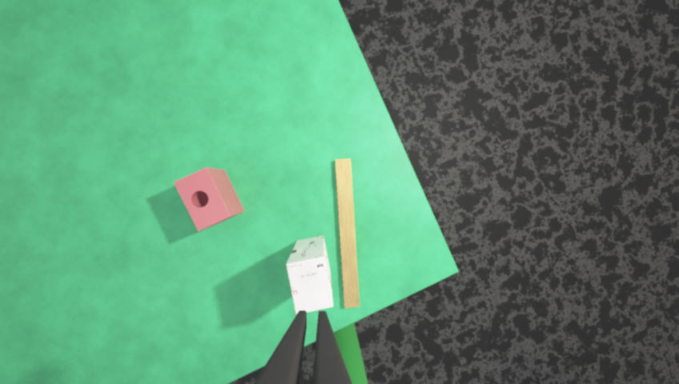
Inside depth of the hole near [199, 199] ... 2.7cm
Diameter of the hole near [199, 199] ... 2.2cm
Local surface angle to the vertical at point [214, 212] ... 90 degrees
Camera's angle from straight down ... 4 degrees
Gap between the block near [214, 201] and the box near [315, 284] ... 9.6cm
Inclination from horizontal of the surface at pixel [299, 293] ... 0 degrees
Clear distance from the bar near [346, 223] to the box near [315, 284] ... 1.9cm
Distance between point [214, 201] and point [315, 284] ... 17.7cm
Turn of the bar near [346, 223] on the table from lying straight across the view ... 86 degrees
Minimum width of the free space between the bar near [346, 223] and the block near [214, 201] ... 14.9cm
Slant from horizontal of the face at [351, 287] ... 0 degrees
